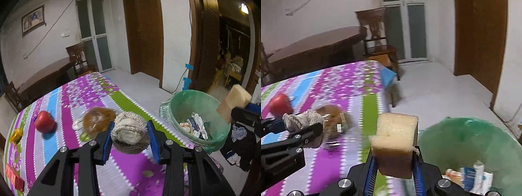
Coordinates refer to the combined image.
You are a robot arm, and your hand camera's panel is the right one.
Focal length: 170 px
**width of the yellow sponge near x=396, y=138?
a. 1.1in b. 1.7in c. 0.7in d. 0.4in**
a

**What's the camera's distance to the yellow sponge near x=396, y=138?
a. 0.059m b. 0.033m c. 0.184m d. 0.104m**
d

